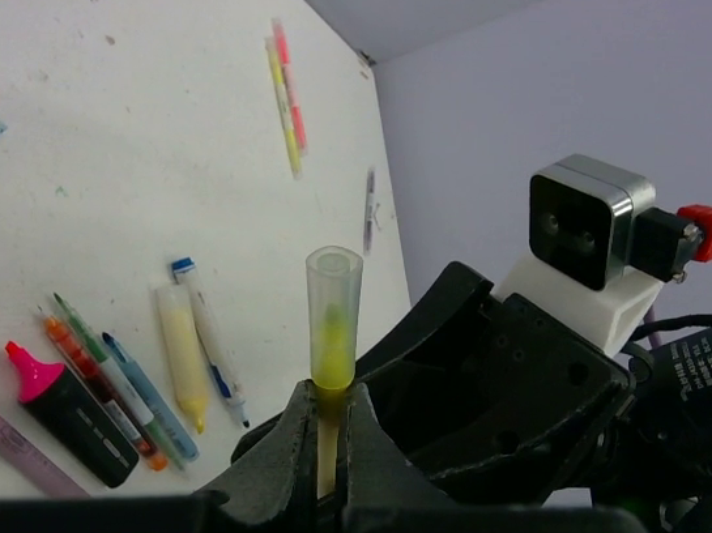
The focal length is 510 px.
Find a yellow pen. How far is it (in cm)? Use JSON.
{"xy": [276, 69], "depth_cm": 54.3}
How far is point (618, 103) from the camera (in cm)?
74.3
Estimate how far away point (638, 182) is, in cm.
17.7
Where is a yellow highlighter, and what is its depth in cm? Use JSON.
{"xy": [188, 372], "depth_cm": 34.5}
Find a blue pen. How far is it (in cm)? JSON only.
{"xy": [131, 367], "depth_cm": 30.8}
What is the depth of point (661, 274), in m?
0.181
